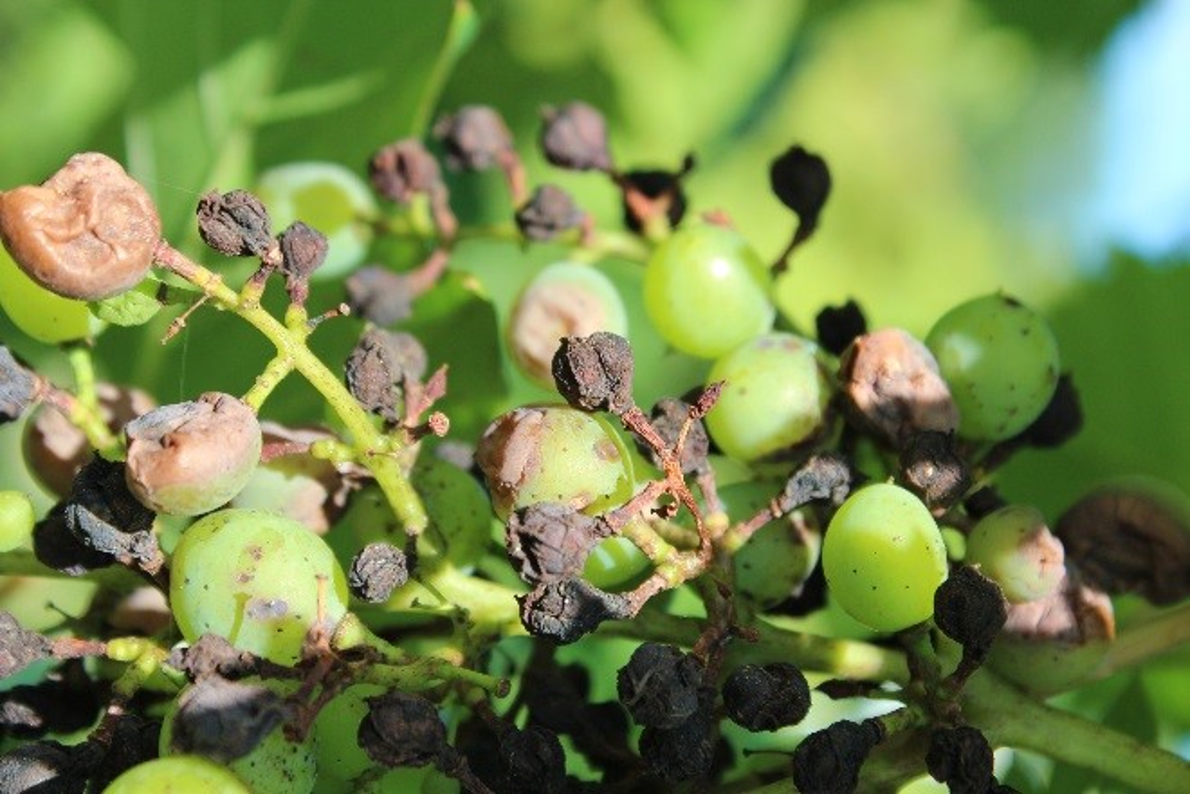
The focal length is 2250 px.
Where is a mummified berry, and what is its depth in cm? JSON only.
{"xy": [192, 453], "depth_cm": 16.7}
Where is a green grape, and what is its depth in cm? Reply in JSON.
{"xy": [255, 581], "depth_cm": 17.6}
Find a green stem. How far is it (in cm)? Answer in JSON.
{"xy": [320, 381], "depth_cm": 17.6}
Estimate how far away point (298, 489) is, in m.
0.194
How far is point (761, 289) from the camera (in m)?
0.211
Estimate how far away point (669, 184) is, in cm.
22.2
